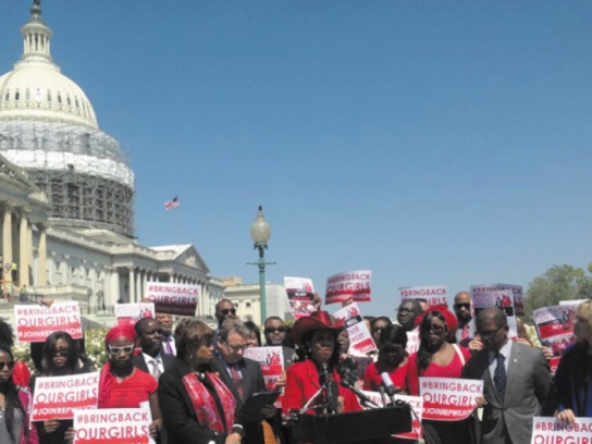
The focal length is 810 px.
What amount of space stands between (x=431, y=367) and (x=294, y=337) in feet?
5.15

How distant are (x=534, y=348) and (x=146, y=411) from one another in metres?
3.55

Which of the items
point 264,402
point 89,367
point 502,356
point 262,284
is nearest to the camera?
point 264,402

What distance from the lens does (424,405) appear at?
24.1 feet

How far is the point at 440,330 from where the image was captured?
7.58 m

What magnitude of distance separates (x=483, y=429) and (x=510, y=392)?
17.7 inches

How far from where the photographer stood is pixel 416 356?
7896 millimetres

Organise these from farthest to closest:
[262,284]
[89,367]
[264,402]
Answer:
[262,284]
[89,367]
[264,402]

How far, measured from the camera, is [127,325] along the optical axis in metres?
8.09

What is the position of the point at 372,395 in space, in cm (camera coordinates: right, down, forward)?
(66, 150, 705)

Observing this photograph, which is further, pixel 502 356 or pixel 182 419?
pixel 502 356

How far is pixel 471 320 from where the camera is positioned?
37.1 ft

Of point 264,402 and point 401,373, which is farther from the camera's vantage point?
point 401,373

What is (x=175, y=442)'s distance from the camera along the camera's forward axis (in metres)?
6.50

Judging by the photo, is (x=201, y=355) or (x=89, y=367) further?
(x=89, y=367)

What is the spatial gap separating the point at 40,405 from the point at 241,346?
74.5 inches

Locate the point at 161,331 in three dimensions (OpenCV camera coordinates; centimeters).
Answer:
(-167, 136, 1007)

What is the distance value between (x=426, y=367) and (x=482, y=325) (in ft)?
2.25

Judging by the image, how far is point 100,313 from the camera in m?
63.7

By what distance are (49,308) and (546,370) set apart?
21.1 feet

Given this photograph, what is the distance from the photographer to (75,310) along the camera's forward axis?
10.7 m

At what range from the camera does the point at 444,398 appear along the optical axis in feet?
23.8

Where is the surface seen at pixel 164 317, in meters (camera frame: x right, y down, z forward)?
(-1.91, 1.39, 11.78)
